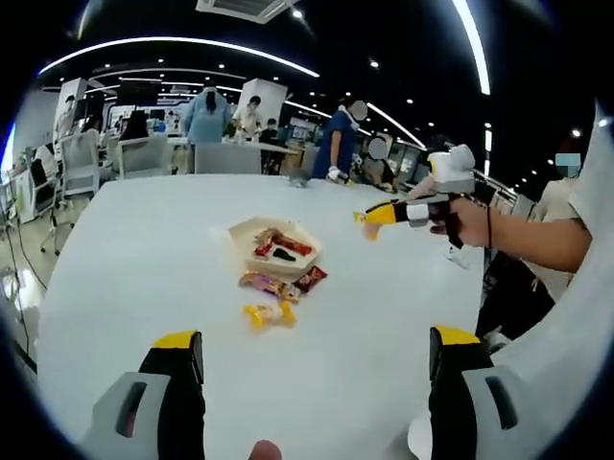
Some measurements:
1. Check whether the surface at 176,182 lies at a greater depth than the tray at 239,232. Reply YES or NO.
YES
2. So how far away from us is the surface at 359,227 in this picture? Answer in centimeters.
~73.9cm
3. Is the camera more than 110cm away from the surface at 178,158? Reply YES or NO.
YES
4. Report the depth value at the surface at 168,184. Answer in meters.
~0.665m
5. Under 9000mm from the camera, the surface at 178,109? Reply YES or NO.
YES
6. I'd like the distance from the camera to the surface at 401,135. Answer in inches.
~206.0in
